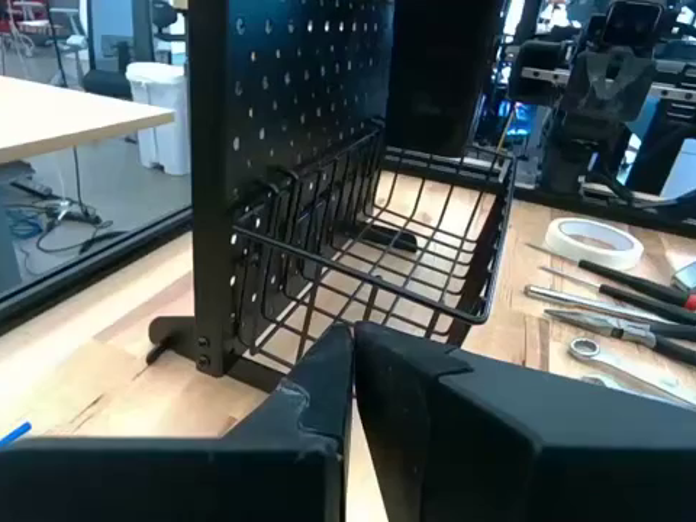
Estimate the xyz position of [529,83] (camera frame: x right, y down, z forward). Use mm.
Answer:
(200, -196, 534)

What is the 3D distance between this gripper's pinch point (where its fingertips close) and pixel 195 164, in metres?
0.145

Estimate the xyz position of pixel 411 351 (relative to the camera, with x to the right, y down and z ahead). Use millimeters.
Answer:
(10, 15, 79)

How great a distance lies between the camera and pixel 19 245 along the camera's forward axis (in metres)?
2.080

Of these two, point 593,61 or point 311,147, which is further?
point 593,61

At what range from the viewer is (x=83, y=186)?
2746 millimetres

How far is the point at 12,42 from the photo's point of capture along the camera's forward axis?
10.387ft

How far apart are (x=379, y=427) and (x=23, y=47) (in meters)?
4.163

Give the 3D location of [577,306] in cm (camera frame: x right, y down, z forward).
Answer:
(21.3, 4.3, 45.1)

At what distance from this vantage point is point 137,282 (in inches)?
15.54

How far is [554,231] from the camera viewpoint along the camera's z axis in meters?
0.574

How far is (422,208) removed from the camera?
2.069 feet

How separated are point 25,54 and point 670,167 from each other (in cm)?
388.4

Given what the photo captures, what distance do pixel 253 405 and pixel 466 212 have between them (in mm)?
432

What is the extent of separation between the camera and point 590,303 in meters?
0.452

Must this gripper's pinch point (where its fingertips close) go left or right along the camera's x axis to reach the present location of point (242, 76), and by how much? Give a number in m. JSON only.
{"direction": "left", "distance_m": 0.050}

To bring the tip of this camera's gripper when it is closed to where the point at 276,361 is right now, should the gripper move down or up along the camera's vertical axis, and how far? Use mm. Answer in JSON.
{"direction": "down", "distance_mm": 48}

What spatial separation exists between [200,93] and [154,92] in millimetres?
2207

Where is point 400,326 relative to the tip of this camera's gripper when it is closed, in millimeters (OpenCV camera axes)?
(40, 34, 280)

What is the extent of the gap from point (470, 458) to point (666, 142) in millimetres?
1183

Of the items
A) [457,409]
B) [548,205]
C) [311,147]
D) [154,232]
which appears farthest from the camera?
[548,205]

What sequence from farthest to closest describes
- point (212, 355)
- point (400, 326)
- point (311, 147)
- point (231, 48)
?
point (400, 326) → point (311, 147) → point (212, 355) → point (231, 48)

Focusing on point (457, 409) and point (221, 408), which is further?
point (221, 408)

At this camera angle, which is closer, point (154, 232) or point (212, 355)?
point (212, 355)

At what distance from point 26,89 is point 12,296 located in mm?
1104

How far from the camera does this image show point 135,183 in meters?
2.873

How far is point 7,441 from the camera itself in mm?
242
